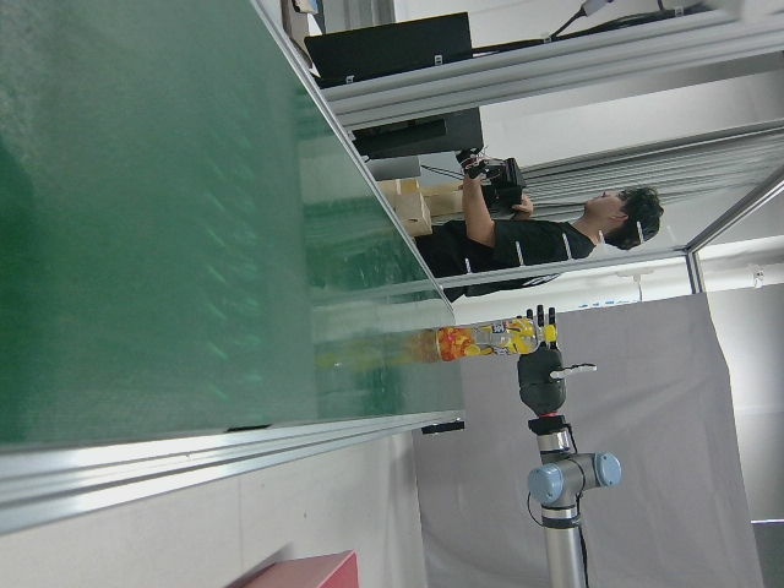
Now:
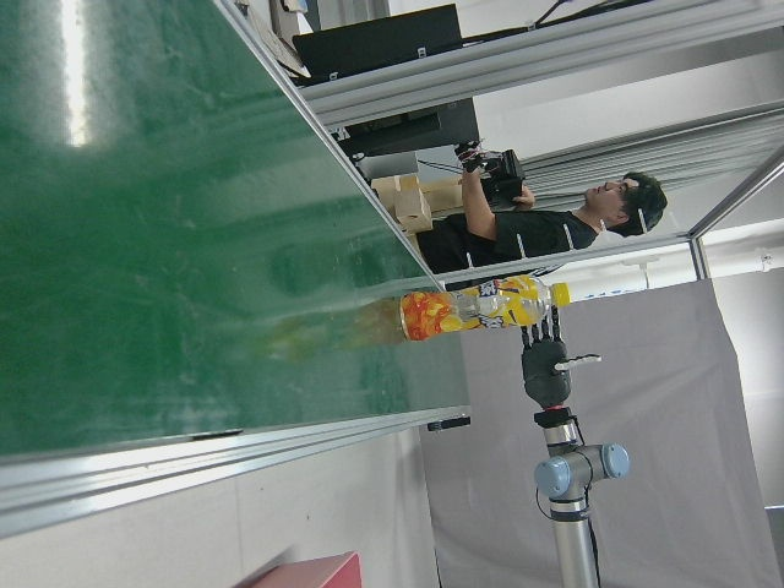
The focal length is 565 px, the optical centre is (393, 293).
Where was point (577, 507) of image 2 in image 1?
[568, 515]
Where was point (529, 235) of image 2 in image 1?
[528, 244]
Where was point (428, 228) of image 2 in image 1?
[427, 232]
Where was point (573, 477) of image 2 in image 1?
[566, 484]
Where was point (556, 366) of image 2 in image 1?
[552, 374]
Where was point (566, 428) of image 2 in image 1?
[560, 435]
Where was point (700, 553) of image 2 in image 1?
[686, 564]
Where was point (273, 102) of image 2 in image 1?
[301, 104]
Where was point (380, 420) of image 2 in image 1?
[382, 421]
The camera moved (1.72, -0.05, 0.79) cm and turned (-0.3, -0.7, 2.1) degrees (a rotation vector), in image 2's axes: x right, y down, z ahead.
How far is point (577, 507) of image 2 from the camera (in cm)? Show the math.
Match in image 1: (568, 515)
Lens distortion: small
With the camera's turn undone = (568, 515) rotated by (0.3, 0.7, -2.1) degrees = (583, 506)
Shift in x = 583 - 577 = 6 px, too small to triangulate
Depth ~ 117.4 cm
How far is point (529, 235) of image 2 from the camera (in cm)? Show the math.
Match in image 1: (528, 244)
Lens distortion: small
With the camera's turn undone = (528, 244) rotated by (0.3, 0.7, -2.1) degrees = (533, 236)
Shift in x = 533 - 529 = 4 px, too small to triangulate
Depth ~ 192.2 cm
